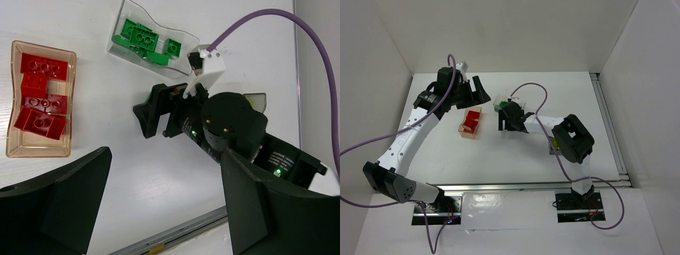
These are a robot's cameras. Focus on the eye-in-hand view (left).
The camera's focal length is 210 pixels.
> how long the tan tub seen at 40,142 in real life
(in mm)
About 160 mm
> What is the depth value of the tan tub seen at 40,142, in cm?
About 35.0 cm
